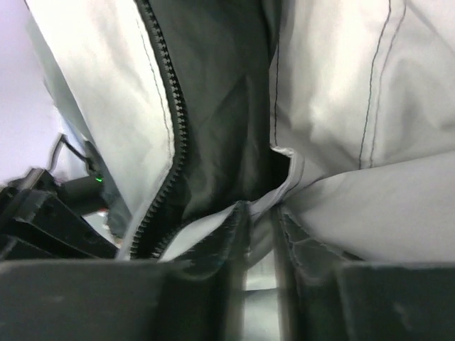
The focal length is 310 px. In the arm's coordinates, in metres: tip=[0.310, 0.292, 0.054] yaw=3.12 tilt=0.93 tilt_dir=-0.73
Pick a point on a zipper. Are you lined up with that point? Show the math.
Zipper: at (151, 224)
Spot straight below the gripper: (260, 206)
Offset right in the picture: about -0.055 m
Offset up in the picture: about -0.019 m
Picture right, in the arm's axes = (cos(yaw), sin(yaw)) = (cos(3.12), sin(3.12)) = (-1.000, 0.022)
Picture up, in the arm's axes = (-sin(yaw), cos(yaw)) = (-0.022, -1.000)
Move = offset right * picture right + offset up * picture up = -0.055 * (-1.000, 0.022) + (-0.019) * (-0.022, -1.000) = (0.055, 0.018) m
Target = tip + move = (0.310, 0.292) + (0.055, 0.018) = (0.365, 0.310) m
Distance to move = sqrt(0.055^2 + 0.018^2) = 0.058 m
Lined up (within 0.02 m)? 0.058 >= 0.02, so no
